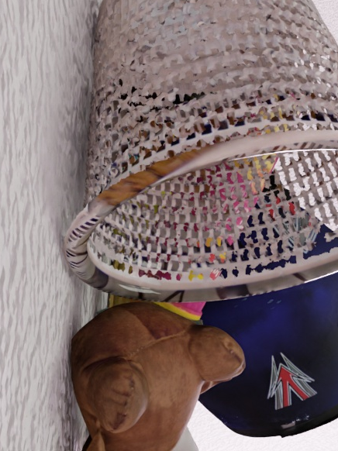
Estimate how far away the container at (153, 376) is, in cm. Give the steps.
Edges: (145, 302), (145, 450)
Actual size: about 12.8 cm
Size in the image = 450 - 302 = 148 px
Focal length: about 710 px
Depth = focal length * actual size / size in the image = 710 * 12.8 / 148 = 61.4 cm
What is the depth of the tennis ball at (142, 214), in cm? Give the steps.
Edges: (105, 223), (178, 222)
Actual size: about 6.8 cm
Size in the image = sqrt((178 - 105)^2 + (223 - 222)^2) = 73 px
Depth = focal length * actual size / size in the image = 710 * 6.8 / 73 = 66.1 cm
